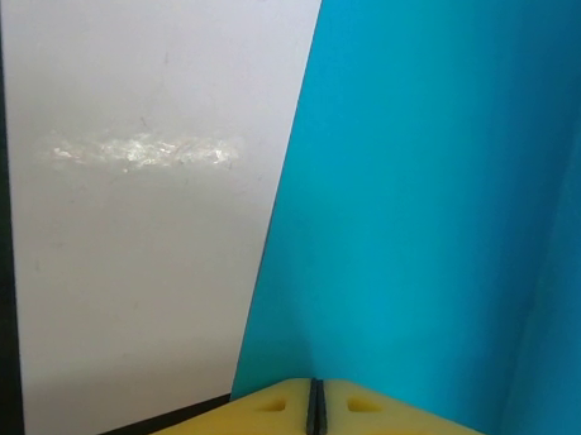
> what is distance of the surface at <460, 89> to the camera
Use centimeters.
~10.4 cm
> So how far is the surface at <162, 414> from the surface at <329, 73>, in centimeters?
~6.1 cm
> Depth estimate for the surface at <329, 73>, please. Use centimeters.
~8.6 cm
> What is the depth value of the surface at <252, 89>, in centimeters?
~7.8 cm
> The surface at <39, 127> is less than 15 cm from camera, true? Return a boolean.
True
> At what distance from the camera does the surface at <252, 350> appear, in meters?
~0.086 m
